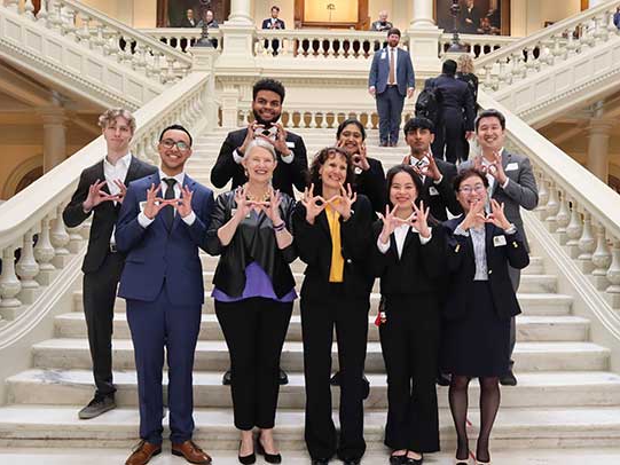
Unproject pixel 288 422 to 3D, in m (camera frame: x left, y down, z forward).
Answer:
(0.13, 1.17, 3.62)

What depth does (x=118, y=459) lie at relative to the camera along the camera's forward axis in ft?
11.0

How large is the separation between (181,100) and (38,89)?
457 cm

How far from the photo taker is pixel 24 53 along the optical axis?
9631 millimetres

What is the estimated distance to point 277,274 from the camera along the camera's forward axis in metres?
3.20

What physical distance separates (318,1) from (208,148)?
10.9 meters

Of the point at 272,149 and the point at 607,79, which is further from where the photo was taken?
the point at 607,79

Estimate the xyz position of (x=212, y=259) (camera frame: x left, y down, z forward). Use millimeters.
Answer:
(863, 238, 5211)

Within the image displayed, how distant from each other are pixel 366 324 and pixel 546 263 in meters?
2.66

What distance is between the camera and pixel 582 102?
1033cm

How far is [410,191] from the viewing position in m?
3.16

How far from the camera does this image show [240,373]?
3178 mm

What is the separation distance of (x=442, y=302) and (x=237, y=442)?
4.83 ft

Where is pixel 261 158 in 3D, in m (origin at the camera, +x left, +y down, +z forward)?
(0.26, -0.39, 3.13)

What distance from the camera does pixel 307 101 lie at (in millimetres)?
11516

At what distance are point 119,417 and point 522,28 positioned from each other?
53.2 ft

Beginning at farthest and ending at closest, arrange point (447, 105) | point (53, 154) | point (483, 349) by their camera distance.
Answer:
point (53, 154)
point (447, 105)
point (483, 349)

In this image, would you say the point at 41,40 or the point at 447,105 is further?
the point at 41,40

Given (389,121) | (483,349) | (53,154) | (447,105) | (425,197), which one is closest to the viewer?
(483,349)

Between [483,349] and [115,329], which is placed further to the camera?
[115,329]

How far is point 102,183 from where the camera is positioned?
11.1 feet

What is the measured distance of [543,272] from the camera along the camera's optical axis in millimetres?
5241

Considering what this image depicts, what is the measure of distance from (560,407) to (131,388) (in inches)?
112
